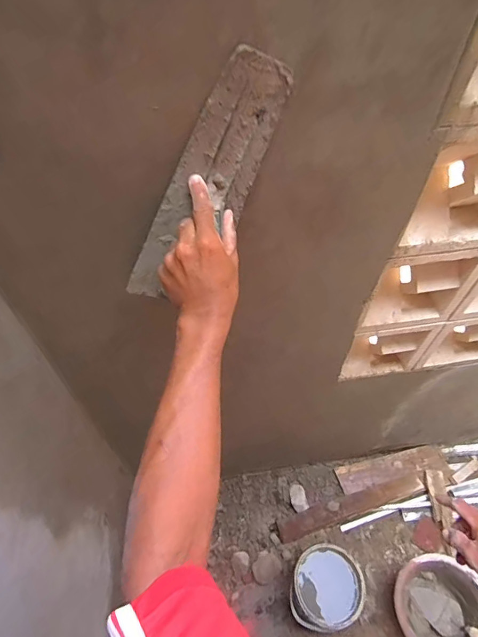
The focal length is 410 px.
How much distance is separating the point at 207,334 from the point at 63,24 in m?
0.281

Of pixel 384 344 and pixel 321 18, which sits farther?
pixel 384 344

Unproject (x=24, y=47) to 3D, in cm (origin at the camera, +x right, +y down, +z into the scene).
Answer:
(-17.0, -21.5, 32.4)

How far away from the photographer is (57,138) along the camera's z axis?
15.27 inches

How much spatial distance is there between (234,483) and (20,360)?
934mm

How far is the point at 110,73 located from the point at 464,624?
1.355m

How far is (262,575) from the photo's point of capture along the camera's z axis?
1.158m

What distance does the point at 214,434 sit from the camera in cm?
38.7

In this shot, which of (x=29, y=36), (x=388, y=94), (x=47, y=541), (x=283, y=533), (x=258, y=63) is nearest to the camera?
(x=29, y=36)

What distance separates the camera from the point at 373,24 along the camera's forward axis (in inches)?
13.81

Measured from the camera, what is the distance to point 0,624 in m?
0.507

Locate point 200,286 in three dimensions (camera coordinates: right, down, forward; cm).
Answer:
(-3.8, -3.3, 41.1)

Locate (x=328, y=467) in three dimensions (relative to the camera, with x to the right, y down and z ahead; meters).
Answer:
(0.299, 0.495, 1.356)

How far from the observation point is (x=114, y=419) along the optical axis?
0.948m

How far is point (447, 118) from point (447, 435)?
3.789ft

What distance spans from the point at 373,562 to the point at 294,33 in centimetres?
131.9

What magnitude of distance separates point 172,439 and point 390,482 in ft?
3.772

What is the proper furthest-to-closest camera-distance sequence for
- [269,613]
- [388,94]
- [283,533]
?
1. [283,533]
2. [269,613]
3. [388,94]

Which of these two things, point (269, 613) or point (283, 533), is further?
point (283, 533)

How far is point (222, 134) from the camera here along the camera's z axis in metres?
0.402

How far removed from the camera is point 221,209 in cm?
44.9

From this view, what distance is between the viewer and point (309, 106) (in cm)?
39.7

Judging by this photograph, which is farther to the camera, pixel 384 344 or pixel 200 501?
pixel 384 344
